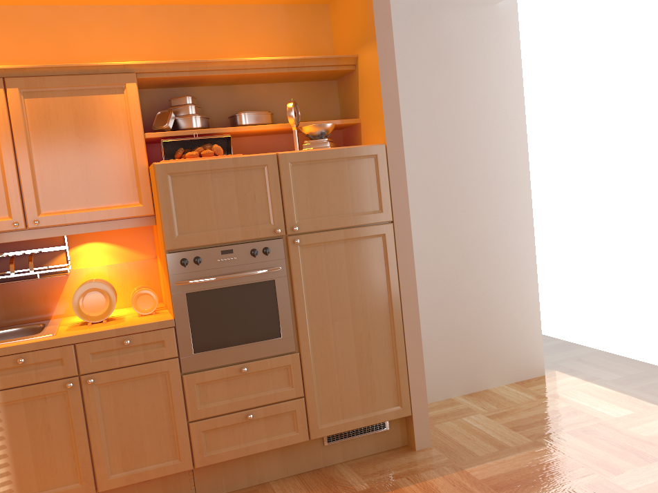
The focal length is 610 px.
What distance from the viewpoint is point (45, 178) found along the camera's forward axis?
2941 mm

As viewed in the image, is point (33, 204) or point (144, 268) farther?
point (144, 268)

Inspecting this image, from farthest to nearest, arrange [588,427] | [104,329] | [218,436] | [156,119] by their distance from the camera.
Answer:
[588,427] → [156,119] → [218,436] → [104,329]

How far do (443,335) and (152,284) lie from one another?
1924mm

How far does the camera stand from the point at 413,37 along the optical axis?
3.93 m

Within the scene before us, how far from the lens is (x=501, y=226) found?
4230 mm

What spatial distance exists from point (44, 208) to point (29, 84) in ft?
1.92

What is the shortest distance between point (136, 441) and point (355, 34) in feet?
7.93

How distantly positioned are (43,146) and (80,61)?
1.99 feet

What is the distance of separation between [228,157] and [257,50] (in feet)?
3.14

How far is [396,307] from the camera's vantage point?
10.9ft

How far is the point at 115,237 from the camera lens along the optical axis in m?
3.37

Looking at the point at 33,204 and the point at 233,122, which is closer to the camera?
the point at 33,204

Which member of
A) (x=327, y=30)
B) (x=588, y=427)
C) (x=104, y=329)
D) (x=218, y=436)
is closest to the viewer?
(x=104, y=329)

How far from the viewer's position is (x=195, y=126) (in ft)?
10.6

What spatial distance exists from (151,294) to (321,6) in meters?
1.99

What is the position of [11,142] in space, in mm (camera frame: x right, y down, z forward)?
(-1495, -489, 2873)

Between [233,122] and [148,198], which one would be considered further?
[233,122]

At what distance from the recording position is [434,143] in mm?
4020

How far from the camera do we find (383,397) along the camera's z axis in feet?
10.9

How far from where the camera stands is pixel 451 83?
13.3ft

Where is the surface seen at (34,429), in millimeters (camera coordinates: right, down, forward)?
(-1323, 820, 2728)

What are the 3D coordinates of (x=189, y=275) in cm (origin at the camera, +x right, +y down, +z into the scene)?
(-67, 14, 293)
